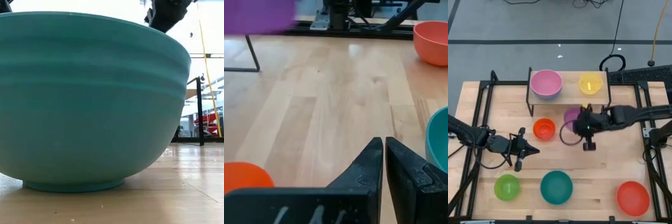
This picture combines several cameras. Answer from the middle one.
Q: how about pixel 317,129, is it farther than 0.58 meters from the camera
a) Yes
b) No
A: b) No
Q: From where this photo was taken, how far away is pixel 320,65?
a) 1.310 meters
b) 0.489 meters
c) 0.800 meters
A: b) 0.489 meters
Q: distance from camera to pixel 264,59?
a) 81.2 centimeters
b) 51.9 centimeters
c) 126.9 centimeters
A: b) 51.9 centimeters
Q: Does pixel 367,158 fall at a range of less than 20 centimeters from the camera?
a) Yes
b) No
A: a) Yes
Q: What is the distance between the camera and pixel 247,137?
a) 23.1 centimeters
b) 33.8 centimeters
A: b) 33.8 centimeters
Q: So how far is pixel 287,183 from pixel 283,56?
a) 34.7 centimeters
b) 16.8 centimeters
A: a) 34.7 centimeters
